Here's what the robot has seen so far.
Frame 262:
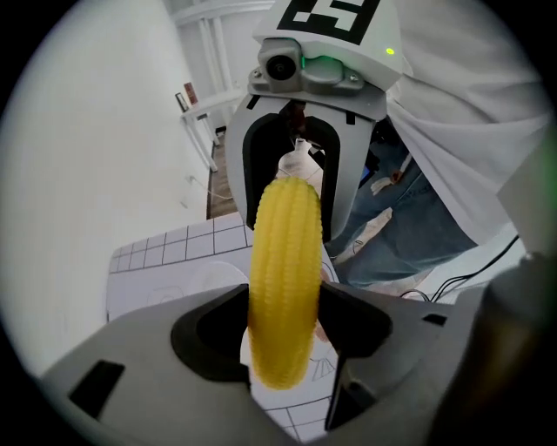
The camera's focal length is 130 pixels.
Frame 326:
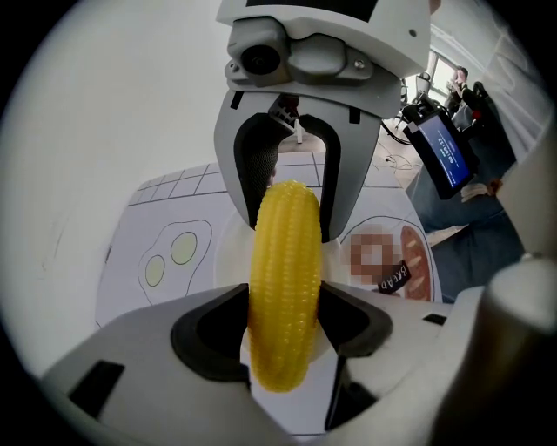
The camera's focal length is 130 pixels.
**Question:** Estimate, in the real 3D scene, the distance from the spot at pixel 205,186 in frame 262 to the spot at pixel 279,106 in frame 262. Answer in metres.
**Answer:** 1.322 meters

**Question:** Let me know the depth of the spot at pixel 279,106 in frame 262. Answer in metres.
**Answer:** 0.077 meters

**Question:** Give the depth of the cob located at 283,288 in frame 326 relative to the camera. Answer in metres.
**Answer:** 0.073 meters

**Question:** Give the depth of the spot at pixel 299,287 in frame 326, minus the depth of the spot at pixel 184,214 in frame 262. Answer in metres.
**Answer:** -0.645 meters

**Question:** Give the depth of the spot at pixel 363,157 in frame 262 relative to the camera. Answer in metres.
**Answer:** 0.071 meters

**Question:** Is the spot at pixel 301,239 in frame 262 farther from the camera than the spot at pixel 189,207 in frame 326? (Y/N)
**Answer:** N

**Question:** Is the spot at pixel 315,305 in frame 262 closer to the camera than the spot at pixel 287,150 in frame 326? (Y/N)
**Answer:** Y

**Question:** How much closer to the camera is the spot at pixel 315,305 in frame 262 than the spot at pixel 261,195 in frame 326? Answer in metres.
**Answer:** 0.038 meters

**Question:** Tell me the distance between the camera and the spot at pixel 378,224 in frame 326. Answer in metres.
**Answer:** 0.134 meters

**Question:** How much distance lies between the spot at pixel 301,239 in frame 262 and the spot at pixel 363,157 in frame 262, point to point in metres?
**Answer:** 0.066 meters

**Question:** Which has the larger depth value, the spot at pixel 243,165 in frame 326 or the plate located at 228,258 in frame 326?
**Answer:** the plate located at 228,258 in frame 326

